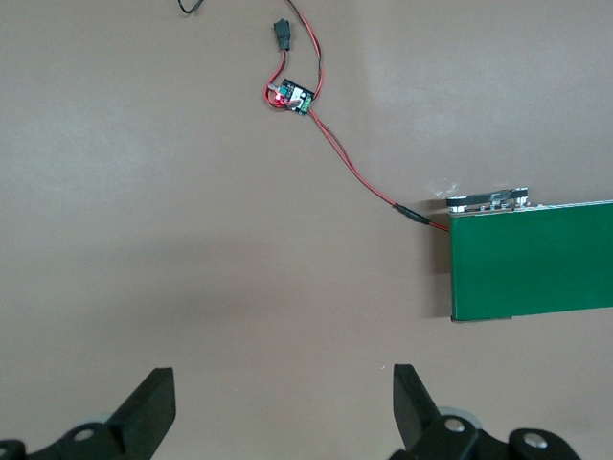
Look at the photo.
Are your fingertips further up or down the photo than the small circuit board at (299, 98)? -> down
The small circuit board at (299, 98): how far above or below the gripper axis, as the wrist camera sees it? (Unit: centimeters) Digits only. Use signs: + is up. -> 22.3
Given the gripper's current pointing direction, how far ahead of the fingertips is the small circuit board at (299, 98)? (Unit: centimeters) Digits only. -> 38.4
